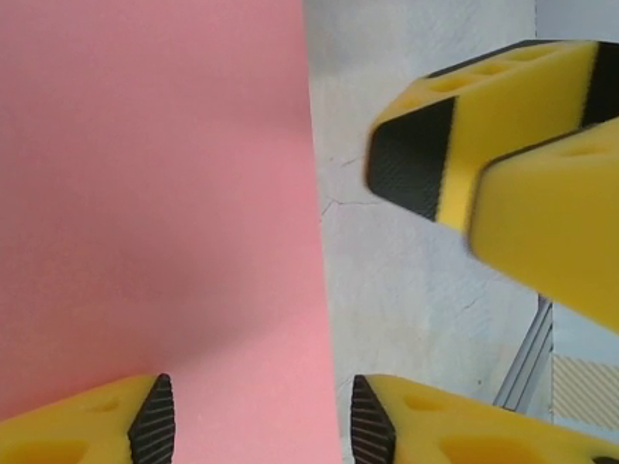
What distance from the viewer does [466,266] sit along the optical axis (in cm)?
40.2

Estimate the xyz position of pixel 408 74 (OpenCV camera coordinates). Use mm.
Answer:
(52, -83, 293)

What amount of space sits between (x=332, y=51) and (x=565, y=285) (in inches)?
6.60

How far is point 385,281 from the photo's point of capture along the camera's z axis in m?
0.288

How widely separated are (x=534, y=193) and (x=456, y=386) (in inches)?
13.70

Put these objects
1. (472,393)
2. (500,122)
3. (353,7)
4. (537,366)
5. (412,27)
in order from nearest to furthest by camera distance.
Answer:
(500,122) → (353,7) → (412,27) → (472,393) → (537,366)

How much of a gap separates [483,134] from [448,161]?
0.41 inches

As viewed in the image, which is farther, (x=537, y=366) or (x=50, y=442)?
(x=537, y=366)

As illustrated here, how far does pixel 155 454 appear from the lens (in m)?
0.086

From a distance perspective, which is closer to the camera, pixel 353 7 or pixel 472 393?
pixel 353 7

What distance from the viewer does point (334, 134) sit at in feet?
0.763

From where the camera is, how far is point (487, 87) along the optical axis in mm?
125

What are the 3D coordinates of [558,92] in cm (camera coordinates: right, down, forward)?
(5.8, -3.2, 13.3)

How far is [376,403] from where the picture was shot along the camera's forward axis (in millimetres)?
85

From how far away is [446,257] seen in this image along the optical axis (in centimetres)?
36.5

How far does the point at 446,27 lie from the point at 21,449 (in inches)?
12.92

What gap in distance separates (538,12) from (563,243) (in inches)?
24.03

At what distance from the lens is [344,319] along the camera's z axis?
0.254m

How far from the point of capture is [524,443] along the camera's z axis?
0.072m

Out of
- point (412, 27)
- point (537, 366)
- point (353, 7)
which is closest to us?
point (353, 7)

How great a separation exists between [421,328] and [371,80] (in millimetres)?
153

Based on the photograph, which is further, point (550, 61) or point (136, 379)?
point (550, 61)

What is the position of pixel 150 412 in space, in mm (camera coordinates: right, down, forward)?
(-24, 27, 82)
